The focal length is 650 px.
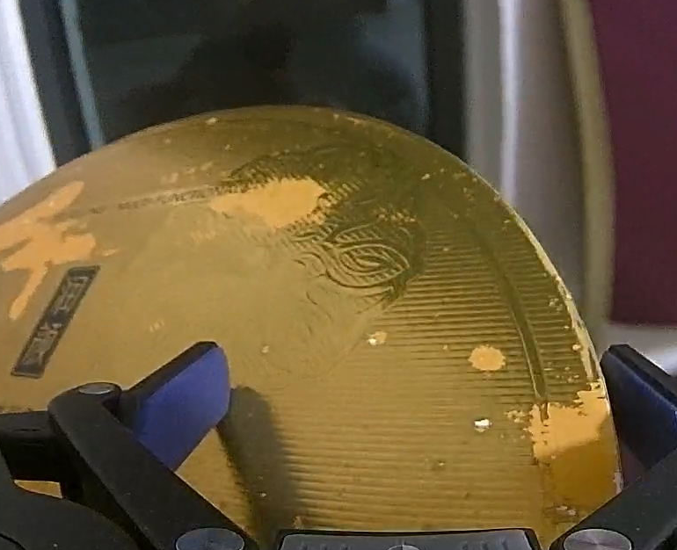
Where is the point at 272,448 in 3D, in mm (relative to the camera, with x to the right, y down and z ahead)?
(-14, 35, 130)

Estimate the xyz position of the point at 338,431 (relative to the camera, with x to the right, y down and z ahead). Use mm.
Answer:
(0, 31, 128)

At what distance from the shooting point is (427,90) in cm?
67.5

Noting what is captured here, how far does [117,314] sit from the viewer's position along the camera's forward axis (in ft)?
0.564

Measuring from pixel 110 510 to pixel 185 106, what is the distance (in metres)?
0.676

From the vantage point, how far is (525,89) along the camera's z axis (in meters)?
0.546

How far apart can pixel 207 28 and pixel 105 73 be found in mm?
128

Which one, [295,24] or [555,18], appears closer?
[555,18]

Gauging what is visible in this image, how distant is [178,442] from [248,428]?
0.023 metres

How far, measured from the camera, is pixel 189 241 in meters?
0.181

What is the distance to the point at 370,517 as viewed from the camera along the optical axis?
0.113 metres

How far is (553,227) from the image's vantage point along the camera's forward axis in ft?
1.995

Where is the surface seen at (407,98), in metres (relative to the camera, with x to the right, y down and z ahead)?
(0.072, -0.187, 0.685)

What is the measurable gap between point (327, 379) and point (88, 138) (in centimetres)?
67.3

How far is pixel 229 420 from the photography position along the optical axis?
0.138m

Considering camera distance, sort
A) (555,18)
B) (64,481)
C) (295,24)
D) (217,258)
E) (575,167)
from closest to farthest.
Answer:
(64,481), (217,258), (555,18), (575,167), (295,24)

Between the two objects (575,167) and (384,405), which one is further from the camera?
(575,167)

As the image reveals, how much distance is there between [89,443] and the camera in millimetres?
81

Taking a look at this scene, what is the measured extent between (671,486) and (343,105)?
2.168 ft

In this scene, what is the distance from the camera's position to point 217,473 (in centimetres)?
13.0

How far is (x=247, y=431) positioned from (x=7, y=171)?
62.3 cm

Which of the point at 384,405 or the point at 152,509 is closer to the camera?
the point at 152,509

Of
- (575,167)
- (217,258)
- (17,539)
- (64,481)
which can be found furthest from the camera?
(575,167)
